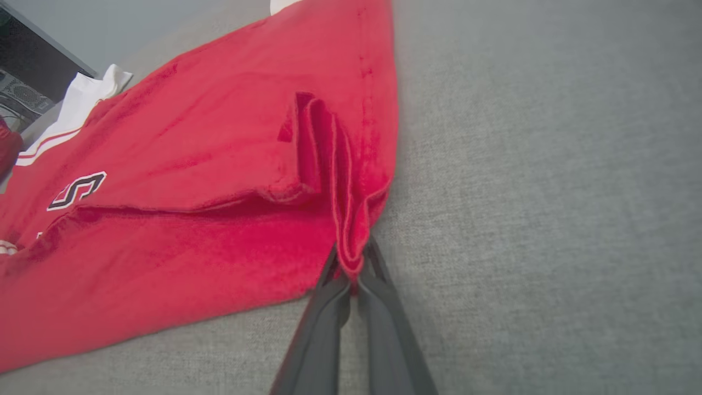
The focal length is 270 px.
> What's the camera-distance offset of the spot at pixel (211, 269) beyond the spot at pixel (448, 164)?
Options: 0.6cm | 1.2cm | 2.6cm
2.6cm
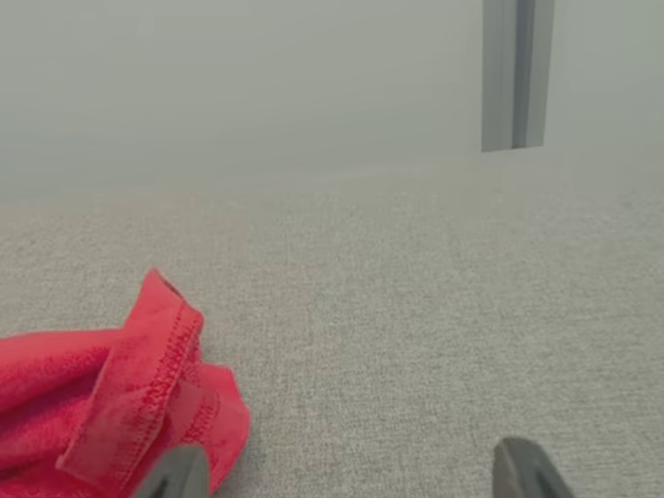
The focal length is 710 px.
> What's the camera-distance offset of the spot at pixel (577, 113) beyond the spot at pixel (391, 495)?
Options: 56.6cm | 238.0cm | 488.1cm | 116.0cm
56.6cm
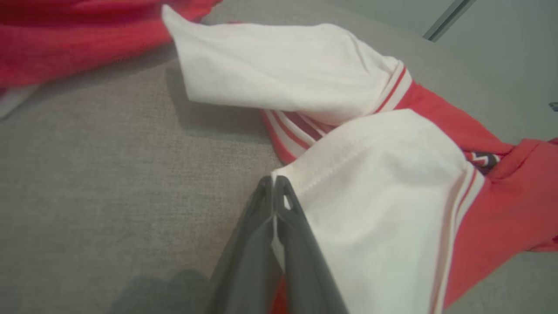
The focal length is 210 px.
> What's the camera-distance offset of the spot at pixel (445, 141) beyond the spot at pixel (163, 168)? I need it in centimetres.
2.2cm
